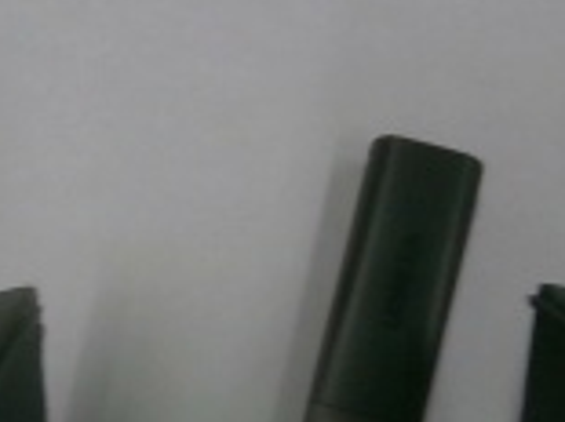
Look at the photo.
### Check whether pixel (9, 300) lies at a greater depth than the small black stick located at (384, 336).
No.

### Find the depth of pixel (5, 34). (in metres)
0.142 metres.

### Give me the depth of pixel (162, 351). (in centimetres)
12.2 centimetres.

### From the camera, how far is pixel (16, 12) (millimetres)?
145 millimetres.

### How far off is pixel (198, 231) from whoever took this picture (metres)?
0.131 metres.

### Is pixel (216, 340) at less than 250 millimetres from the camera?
Yes.

